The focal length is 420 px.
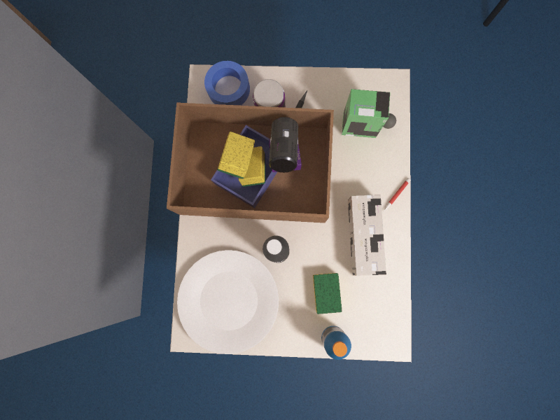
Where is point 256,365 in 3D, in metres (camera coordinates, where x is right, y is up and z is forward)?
(-0.100, -0.659, 1.797)

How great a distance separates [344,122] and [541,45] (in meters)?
1.458

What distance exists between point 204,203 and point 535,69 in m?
1.720

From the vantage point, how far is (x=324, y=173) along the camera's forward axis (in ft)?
3.640

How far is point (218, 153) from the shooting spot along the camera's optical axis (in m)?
1.125

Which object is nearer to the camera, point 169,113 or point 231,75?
point 231,75

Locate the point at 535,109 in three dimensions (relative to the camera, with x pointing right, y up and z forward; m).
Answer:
(1.158, 0.455, 1.913)

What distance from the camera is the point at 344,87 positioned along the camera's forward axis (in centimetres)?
114.3

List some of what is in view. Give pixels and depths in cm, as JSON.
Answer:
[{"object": "can", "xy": [283, 145], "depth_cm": 97.5}, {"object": "pen", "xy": [397, 193], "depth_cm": 108.9}, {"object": "sponge", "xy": [236, 155], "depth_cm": 99.7}]

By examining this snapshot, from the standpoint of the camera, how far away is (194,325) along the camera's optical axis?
3.464 feet

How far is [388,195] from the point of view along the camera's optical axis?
3.608 ft

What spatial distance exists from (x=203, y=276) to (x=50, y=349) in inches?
46.55

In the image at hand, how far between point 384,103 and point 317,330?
57.5cm

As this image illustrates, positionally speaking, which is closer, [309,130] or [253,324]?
[253,324]

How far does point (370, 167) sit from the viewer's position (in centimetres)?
111.1

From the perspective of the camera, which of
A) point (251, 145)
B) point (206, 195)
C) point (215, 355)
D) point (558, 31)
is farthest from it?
point (558, 31)

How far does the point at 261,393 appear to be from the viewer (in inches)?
70.11

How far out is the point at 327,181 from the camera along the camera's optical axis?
100.1 cm
